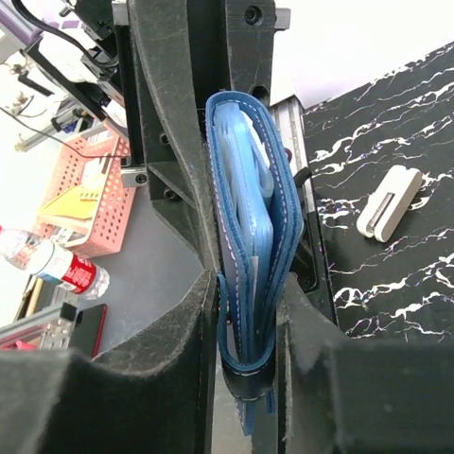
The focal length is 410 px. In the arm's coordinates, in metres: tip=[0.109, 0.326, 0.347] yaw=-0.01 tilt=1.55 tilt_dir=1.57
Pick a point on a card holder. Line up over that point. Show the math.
Card holder: at (257, 207)
Spot straight below the gripper: (435, 444)
Gap right in the picture ~ 0.030 m, ignoring height (the point only appears left of the landing spot because of the viewpoint)
Gap up in the picture ~ -0.014 m, ignoring height (the point only appears above the landing spot because of the viewpoint)
Picture right, in the arm's axes = (cos(yaw), sin(yaw)) = (cos(-0.01), sin(-0.01)) = (1.000, -0.010)
Picture up, in the arm's axes = (-sin(yaw), cos(yaw)) = (0.010, 1.000)
Move = gap right * picture right + gap up * picture up = 0.030 * (1.000, -0.010) + (-0.014) * (0.010, 1.000) = (0.030, -0.014) m
Goal = tip + move = (0.109, 0.326) + (0.030, -0.014) = (0.139, 0.312) m
Distance to move = sqrt(0.030**2 + (-0.014)**2) = 0.033 m
Lined up to begin with (within 0.02 m)? 0.033 >= 0.02, so no
